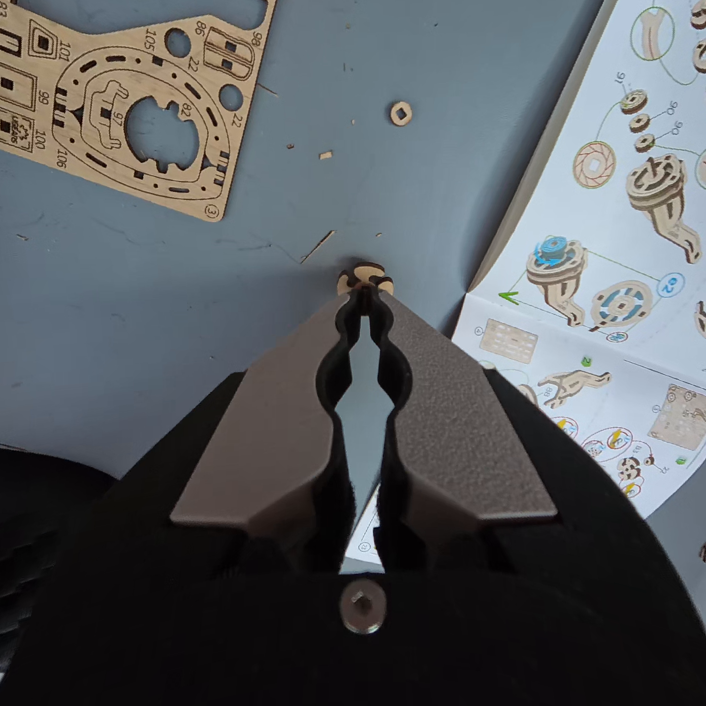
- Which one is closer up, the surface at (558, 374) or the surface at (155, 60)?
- The surface at (155, 60)
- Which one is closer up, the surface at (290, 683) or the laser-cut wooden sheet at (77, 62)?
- The surface at (290, 683)
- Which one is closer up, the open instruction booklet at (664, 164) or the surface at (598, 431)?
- The open instruction booklet at (664, 164)
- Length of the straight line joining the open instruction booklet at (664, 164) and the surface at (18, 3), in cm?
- Approx. 21 centimeters
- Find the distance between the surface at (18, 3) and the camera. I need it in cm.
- Approx. 12 centimeters
